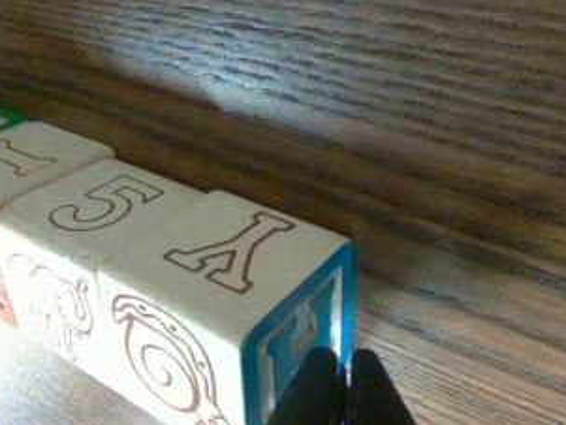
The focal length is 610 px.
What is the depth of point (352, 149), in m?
0.099
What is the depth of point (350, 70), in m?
0.094
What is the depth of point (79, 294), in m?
0.104
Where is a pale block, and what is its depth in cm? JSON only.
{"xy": [87, 213], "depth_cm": 11.3}
